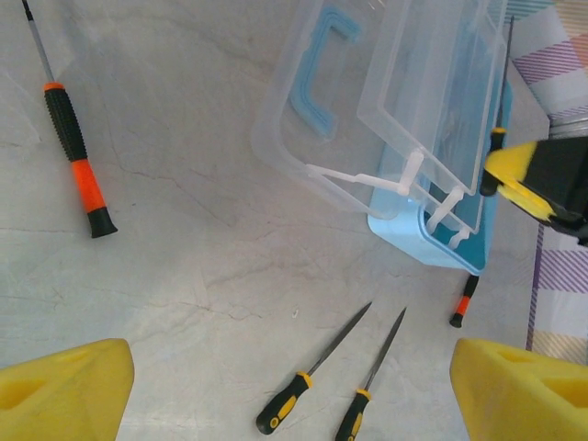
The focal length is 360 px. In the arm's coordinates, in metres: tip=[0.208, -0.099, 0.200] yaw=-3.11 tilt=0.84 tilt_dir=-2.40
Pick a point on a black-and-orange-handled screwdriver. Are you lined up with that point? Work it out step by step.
Black-and-orange-handled screwdriver: at (58, 101)
Spot straight below the gripper: (107, 288)
Offset right in the image ≈ -0.032 m
Offset up in the image ≈ 0.113 m
Image right, in the arm's axes = (cos(yaw), sin(yaw)) = (cos(-3.11), sin(-3.11)) = (-1.000, -0.032)
Image up, in the arm's axes = (-sin(yaw), cos(yaw)) = (0.032, -1.000)
Move = offset right · image right + offset up · image up = -0.032 · (-1.000, -0.032) + 0.113 · (0.032, -1.000) = (0.036, -0.112) m
Target = tip + move = (0.208, -0.099) + (0.036, -0.112) = (0.244, -0.211) m
Length of the move = √(0.036² + (-0.112)²) = 0.118 m
Lined up (within 0.02 m)? 0.118 ≥ 0.02, so no
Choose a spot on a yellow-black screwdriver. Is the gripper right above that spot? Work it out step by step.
Yellow-black screwdriver: at (280, 406)
Spot straight below the gripper: (107, 288)
Offset right in the image ≈ 0.133 m
Offset up in the image ≈ -0.110 m
Image right, in the arm's axes = (cos(yaw), sin(yaw)) = (cos(-3.11), sin(-3.11)) = (-1.000, -0.032)
Image up, in the arm's axes = (-sin(yaw), cos(yaw)) = (0.032, -1.000)
Move = offset right · image right + offset up · image up = 0.133 · (-1.000, -0.032) + (-0.110) · (0.032, -1.000) = (-0.137, 0.106) m
Target = tip + move = (0.208, -0.099) + (-0.137, 0.106) = (0.071, 0.007) m
Length of the move = √((-0.137)² + 0.106²) = 0.173 m
Lined up (within 0.02 m)? 0.173 ≥ 0.02, so no
